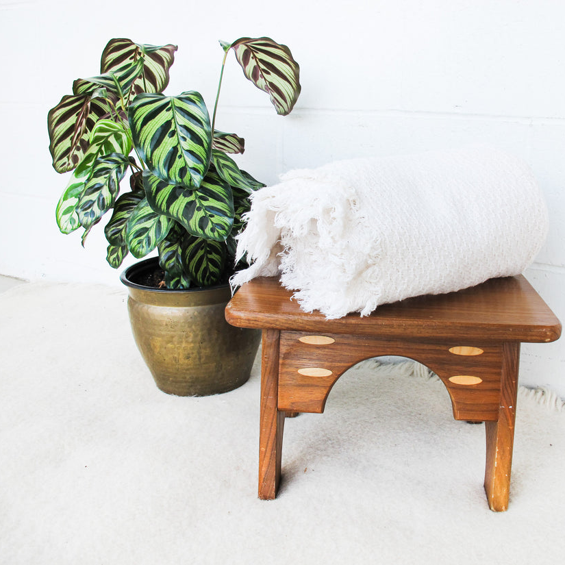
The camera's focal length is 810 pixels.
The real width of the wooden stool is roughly 0.33 m.
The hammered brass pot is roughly 0.16 m across.
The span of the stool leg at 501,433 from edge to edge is 0.03 m.
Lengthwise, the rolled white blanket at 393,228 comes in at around 0.33 m.
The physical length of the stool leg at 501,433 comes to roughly 0.19 m.
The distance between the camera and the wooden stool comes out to 0.85 m.
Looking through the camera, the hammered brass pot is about 1.10 m away.
